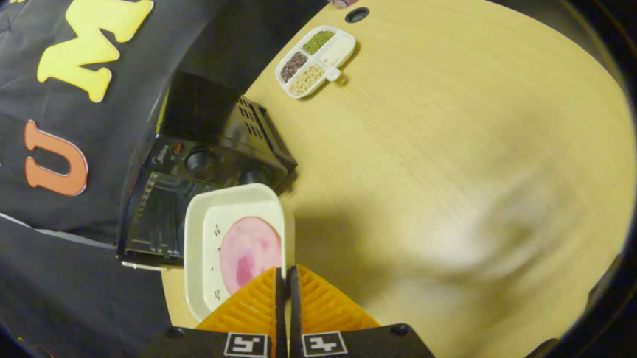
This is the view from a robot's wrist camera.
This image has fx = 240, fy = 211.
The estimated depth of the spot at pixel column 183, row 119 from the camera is 22 centimeters.
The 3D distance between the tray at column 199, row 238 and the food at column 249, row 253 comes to 8 centimeters.
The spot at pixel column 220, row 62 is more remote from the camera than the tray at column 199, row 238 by 31 centimeters.
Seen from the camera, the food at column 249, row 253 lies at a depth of 17 centimeters.
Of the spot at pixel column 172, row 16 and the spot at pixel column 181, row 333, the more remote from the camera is the spot at pixel column 172, row 16.
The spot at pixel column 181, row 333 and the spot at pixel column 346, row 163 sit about 26 centimeters from each other.
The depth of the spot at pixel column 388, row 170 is 25 centimeters.
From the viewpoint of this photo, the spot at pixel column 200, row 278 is 20 centimeters away.
